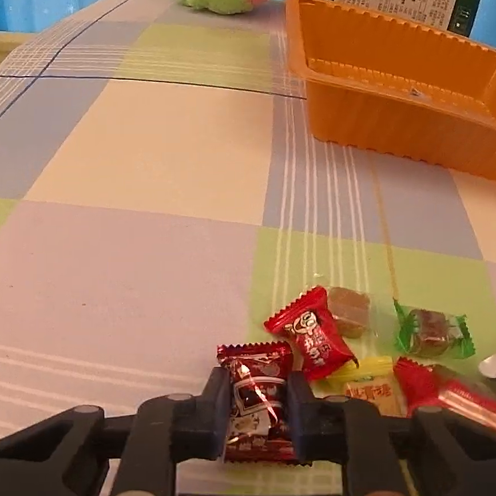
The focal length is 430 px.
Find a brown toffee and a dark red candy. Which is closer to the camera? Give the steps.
Brown toffee: pixel (349, 309), depth ≈ 19.8 cm
Dark red candy: pixel (255, 369), depth ≈ 15.1 cm
Depths: 15.1 < 19.8
Closer: dark red candy
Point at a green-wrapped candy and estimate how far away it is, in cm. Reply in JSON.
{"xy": [432, 335], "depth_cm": 18.9}
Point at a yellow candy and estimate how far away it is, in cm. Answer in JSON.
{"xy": [369, 387], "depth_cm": 16.8}
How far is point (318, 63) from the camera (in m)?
0.406
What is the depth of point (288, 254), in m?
0.230
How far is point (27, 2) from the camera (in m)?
0.911
